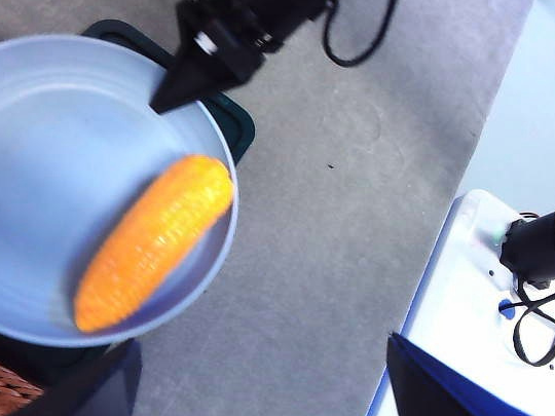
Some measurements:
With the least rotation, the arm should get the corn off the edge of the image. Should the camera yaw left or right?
right
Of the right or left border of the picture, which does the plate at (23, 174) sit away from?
right
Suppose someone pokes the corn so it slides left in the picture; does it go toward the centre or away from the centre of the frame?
away from the centre
